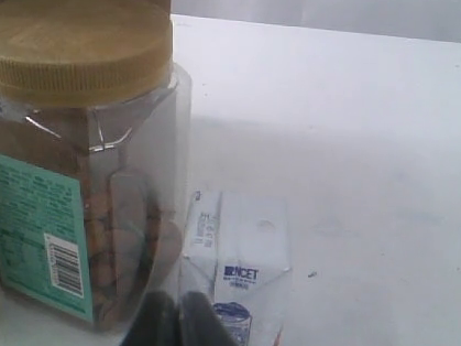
**Is the jar near (73, 109) on the gripper's right or left side? Reply in plain English.**
Going by the photo, left.

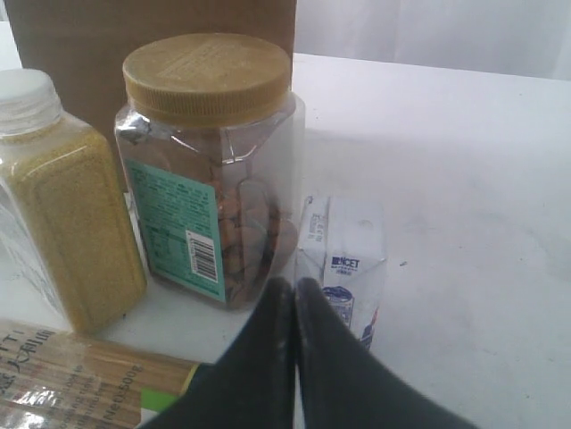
**Is the jar near (209, 129) on the gripper's right or left side? Reply in plain English.**
Going by the photo, left.

